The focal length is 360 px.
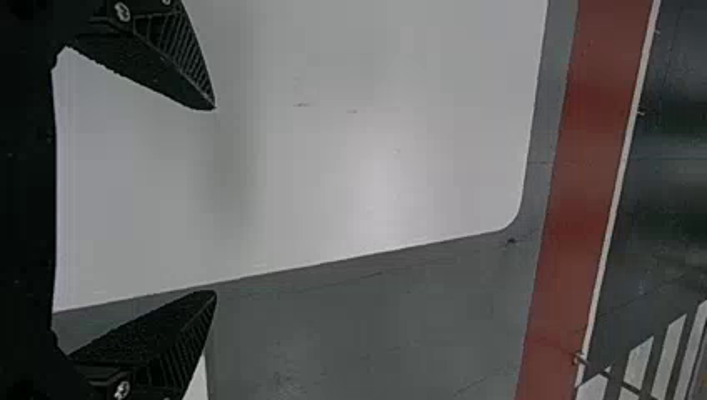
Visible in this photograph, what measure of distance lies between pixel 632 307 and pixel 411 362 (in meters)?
2.503

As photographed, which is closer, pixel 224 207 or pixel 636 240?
pixel 224 207

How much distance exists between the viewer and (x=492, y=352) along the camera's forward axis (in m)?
1.883

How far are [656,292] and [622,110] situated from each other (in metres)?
1.943

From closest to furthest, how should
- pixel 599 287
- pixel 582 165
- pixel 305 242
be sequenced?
pixel 305 242 → pixel 582 165 → pixel 599 287

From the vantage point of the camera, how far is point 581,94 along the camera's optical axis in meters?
2.041

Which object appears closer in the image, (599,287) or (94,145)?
(94,145)

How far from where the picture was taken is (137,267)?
24.9 cm

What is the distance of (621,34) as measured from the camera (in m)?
2.187

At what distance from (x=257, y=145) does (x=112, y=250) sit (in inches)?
4.80

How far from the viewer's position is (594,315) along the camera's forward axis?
8.383 feet

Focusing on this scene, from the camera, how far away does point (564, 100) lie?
1947 millimetres

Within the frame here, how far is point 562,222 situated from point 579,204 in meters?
0.211

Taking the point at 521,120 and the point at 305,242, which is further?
the point at 521,120

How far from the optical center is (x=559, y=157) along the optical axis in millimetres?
1996

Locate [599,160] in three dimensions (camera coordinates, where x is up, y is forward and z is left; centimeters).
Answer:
(23.8, 227.1, -152.0)

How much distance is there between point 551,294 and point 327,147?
7.381 ft

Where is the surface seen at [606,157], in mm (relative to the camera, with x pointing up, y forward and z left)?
(264, 2312, -1591)

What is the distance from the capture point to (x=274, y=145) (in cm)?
29.0

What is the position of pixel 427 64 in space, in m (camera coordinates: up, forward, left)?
(0.135, 0.363, -0.069)

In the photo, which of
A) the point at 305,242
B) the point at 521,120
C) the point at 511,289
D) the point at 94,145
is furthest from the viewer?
the point at 511,289

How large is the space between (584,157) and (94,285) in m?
2.472

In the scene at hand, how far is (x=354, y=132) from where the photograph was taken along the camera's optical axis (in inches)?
12.95
